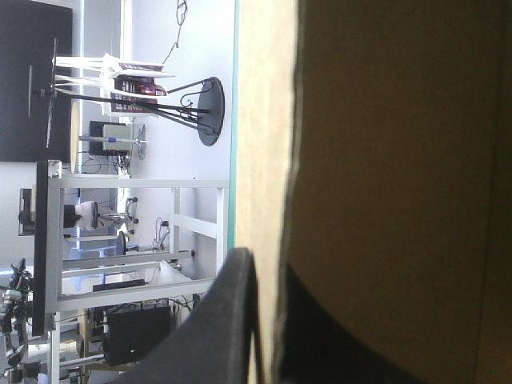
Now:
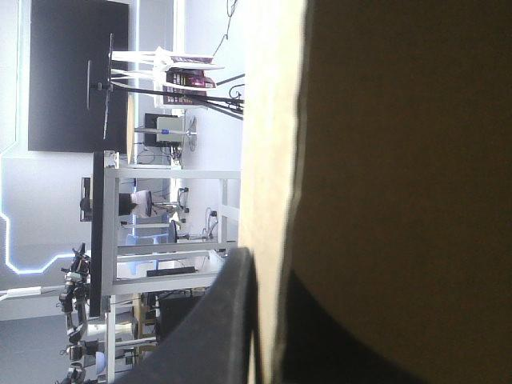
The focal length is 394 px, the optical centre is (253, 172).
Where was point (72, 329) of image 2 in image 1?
[11, 350]
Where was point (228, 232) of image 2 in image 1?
[180, 242]
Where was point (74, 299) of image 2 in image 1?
[14, 319]
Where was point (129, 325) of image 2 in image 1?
[73, 343]
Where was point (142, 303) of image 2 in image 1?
[88, 319]
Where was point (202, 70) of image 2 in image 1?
[152, 78]
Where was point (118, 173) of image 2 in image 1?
[62, 183]
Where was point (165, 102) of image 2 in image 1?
[113, 110]
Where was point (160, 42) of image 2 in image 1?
[106, 48]
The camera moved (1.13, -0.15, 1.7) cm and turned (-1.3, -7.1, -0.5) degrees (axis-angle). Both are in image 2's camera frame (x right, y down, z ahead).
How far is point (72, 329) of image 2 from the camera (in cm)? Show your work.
Same point in image 1: (11, 350)
Lens distortion: small
Corrected for the turn = (11, 350) rotated by (1.3, 7.1, 0.5) degrees = (74, 327)
Shift in x = 74 − 72 = 2 px, too small to triangulate
Depth ≈ 250.6 cm
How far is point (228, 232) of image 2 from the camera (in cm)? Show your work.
Same point in image 1: (180, 242)
Lens distortion: small
Corrected for the turn = (180, 242) rotated by (1.3, 7.1, 0.5) degrees = (229, 231)
Shift in x = 229 − 228 = 1 px, too small to triangulate
Depth ≈ 369.6 cm
